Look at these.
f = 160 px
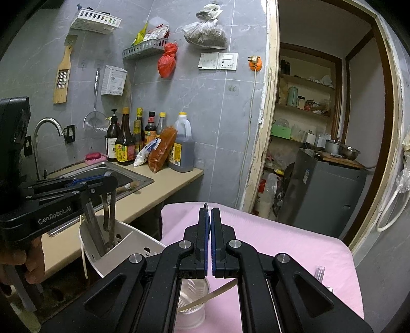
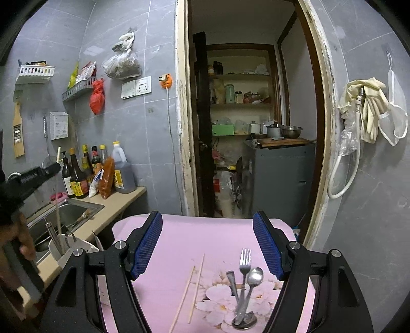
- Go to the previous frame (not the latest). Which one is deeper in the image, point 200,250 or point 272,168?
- point 272,168
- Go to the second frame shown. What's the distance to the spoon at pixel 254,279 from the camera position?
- approx. 25.9 centimetres
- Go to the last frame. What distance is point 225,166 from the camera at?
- approx. 192.7 centimetres
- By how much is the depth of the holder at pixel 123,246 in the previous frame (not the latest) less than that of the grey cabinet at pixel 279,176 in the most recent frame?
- 86.3 centimetres
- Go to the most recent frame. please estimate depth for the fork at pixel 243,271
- approx. 29.0 centimetres
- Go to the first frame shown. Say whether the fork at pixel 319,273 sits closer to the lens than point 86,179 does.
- no
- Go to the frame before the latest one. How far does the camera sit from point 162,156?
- approx. 63.7 centimetres
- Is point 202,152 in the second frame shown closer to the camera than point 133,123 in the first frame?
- no
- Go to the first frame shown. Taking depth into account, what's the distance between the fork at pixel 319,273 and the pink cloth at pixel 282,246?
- approx. 12.4 centimetres
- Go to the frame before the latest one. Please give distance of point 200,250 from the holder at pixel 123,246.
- approx. 14.2 centimetres
